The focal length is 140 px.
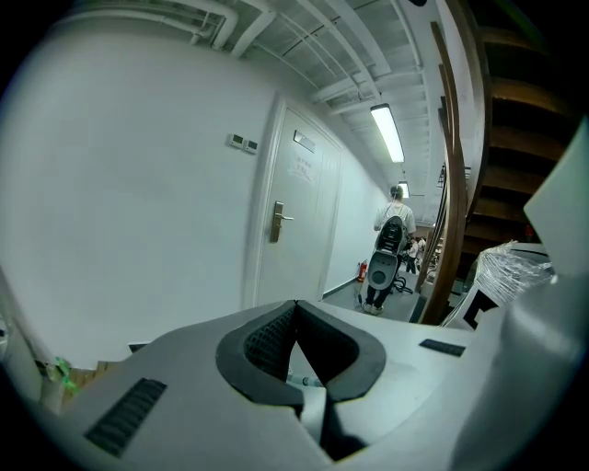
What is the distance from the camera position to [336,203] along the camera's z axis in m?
1.931

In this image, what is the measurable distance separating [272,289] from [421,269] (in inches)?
138.02

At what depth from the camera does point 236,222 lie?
3.350 feet

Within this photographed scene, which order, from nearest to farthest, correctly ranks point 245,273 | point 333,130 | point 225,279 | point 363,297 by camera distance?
point 225,279
point 245,273
point 333,130
point 363,297

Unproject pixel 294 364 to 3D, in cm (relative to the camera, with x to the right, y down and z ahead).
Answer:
(-0.6, 108.7, 91.4)

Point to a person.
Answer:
[393, 212]

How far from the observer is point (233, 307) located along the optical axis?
1103 mm

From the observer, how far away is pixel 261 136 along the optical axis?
1015mm

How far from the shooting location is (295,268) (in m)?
1.574

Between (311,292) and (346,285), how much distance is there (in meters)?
1.179

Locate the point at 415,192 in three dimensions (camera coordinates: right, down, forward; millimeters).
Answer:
(4308, -1519, 3937)

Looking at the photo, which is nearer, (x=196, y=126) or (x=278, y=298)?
(x=196, y=126)

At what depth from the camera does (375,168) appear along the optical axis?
3017 mm

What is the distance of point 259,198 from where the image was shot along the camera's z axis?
1.099 meters

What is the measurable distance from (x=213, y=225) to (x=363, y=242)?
307.3 centimetres

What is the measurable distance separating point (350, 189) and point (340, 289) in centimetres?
184.9

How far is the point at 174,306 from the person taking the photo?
756 millimetres

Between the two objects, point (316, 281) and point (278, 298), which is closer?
point (278, 298)
